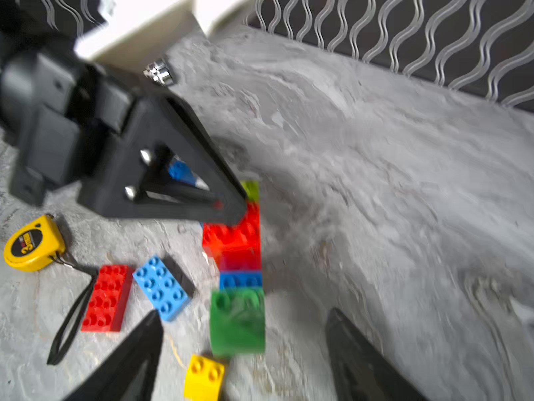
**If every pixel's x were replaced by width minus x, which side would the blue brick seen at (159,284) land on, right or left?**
Right.

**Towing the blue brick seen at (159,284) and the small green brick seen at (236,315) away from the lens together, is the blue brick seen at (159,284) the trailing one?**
No.

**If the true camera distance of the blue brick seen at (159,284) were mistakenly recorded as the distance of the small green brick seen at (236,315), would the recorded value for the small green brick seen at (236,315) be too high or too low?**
Too high.

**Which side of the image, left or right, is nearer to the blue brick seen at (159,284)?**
Left.

